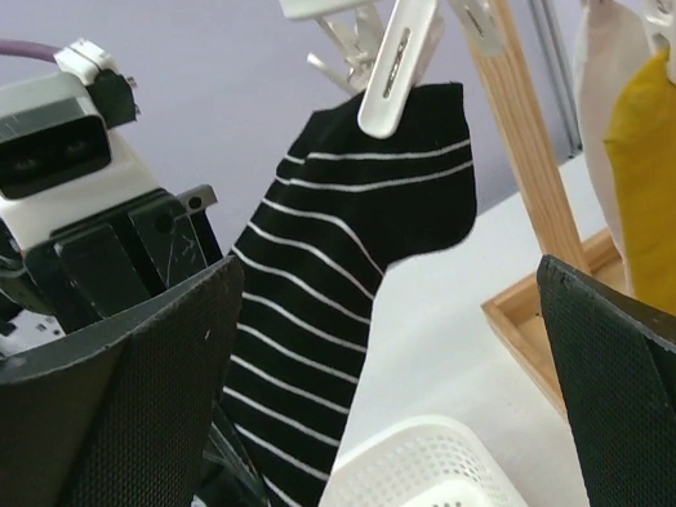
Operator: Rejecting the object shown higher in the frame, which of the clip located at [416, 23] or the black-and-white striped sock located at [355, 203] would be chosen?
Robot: the black-and-white striped sock
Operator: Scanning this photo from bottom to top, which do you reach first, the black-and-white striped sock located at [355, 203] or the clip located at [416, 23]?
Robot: the black-and-white striped sock
